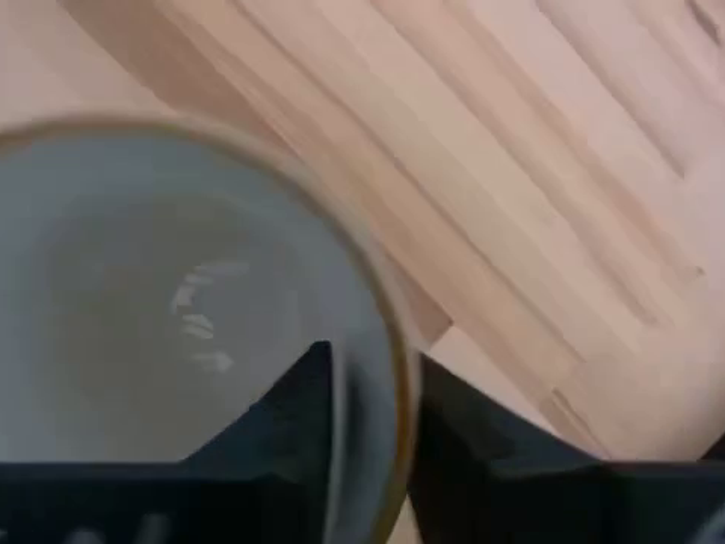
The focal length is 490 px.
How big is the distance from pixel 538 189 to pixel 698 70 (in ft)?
0.288

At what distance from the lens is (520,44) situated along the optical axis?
0.208m

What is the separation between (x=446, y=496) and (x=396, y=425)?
0.69 inches

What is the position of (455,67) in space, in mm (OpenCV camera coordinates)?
(38, -84, 204)

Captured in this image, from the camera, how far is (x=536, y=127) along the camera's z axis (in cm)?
20.9

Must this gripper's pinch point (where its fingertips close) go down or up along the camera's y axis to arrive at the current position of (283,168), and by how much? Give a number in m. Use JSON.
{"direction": "up", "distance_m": 0.060}

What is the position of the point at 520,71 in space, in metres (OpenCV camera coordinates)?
(0.065, -0.083, 0.208)

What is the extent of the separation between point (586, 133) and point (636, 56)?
0.131ft

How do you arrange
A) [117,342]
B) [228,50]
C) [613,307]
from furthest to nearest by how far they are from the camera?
1. [613,307]
2. [228,50]
3. [117,342]

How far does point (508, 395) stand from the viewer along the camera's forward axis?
0.677ft

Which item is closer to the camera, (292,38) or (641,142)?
(292,38)

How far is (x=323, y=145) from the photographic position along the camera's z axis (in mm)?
196

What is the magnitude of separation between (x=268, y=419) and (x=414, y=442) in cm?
2.9

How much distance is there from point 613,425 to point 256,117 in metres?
0.195

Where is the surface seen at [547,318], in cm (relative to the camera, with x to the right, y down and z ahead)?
(7.6, 1.9, 20.9)

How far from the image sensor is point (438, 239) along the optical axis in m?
0.203

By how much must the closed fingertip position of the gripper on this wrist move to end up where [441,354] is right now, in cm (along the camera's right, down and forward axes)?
(3.0, 1.5, 9.3)

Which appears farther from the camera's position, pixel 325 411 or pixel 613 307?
pixel 613 307

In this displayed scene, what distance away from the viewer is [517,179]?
8.18 inches

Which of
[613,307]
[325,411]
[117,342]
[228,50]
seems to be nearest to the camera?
[325,411]

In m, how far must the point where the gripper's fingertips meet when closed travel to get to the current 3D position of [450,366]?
0.102

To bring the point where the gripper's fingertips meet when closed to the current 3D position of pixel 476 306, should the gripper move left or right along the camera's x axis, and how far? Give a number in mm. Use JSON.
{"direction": "right", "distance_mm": 45}

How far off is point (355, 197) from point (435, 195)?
3.3 centimetres

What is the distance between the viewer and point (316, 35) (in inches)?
7.73

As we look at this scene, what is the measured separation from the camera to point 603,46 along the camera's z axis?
0.214 metres

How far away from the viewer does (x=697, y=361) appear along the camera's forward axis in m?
0.218
